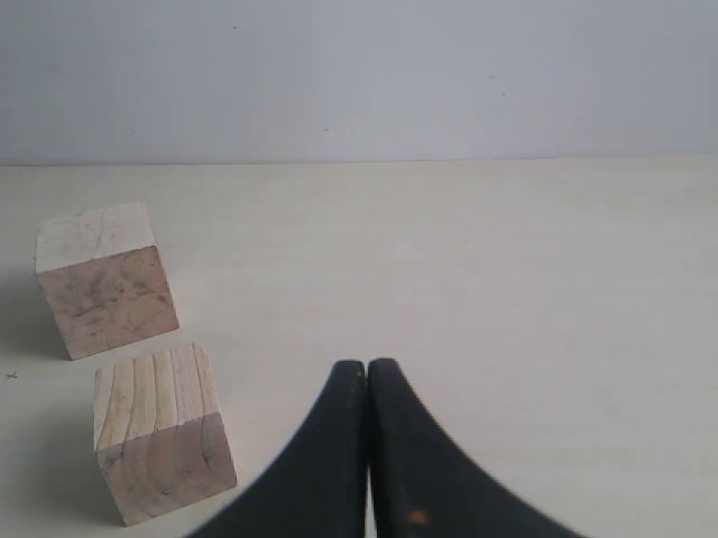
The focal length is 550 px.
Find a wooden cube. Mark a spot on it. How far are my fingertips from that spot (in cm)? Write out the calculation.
Where the fingertips would meet: pixel (364, 403), depth ≈ 12.0 cm
Wooden cube: pixel (163, 454), depth ≈ 28.0 cm
Forward = object depth − fingertip depth = 28.0 − 12.0 = 16.0 cm
Right of the fingertips ≈ -9.9 cm
Down from the fingertips ≈ 7.0 cm
Straight-line distance = √(forward² + right² + down²) = √(16.0² + (-9.9)² + 7.0²) = 20.1 cm
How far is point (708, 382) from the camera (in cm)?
36.1
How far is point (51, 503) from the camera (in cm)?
30.7
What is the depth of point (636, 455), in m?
0.32
